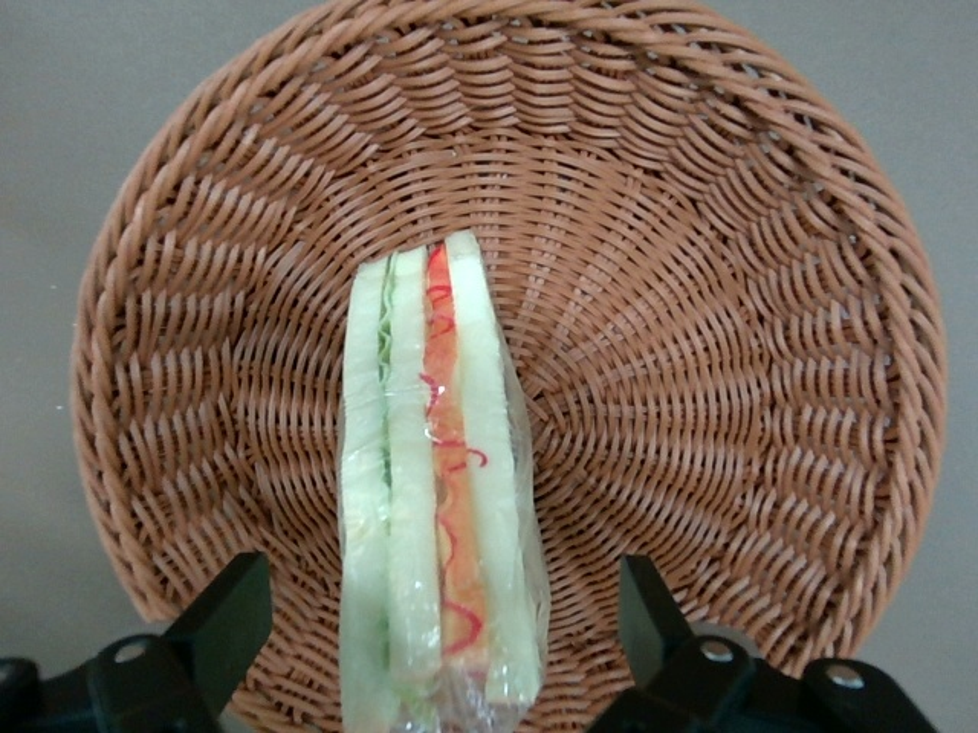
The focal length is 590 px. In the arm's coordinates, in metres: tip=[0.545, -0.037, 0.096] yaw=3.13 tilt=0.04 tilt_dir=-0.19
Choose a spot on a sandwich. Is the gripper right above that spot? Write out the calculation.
Sandwich: at (436, 489)
Where the gripper would land: (449, 564)
Offset right in the image ~ -0.002 m
Offset up in the image ~ 0.023 m
Image right, in the arm's axes = (cos(yaw), sin(yaw)) = (cos(3.13), sin(3.13)) = (-1.000, 0.012)
Image up, in the arm's axes = (-sin(yaw), cos(yaw)) = (-0.012, -1.000)
Move = offset right * image right + offset up * image up = -0.002 * (-1.000, 0.012) + 0.023 * (-0.012, -1.000) = (0.002, -0.023) m
Target = tip + move = (0.545, -0.037) + (0.002, -0.023) = (0.547, -0.060) m
Length of the move = sqrt(0.002**2 + (-0.023)**2) = 0.023 m
Lined up (within 0.02 m)? 0.023 >= 0.02, so no
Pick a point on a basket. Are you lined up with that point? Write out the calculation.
Basket: at (688, 306)
Where the gripper would land: (449, 564)
Offset right in the image ~ 0.085 m
Offset up in the image ~ 0.066 m
Image right, in the arm's axes = (cos(yaw), sin(yaw)) = (cos(3.13), sin(3.13)) = (-1.000, 0.012)
Image up, in the arm's axes = (-sin(yaw), cos(yaw)) = (-0.012, -1.000)
Move = offset right * image right + offset up * image up = 0.085 * (-1.000, 0.012) + 0.066 * (-0.012, -1.000) = (-0.086, -0.065) m
Target = tip + move = (0.545, -0.037) + (-0.086, -0.065) = (0.459, -0.102) m
Length of the move = sqrt((-0.086)**2 + (-0.065)**2) = 0.108 m
Lined up (within 0.02 m)? 0.108 >= 0.02, so no
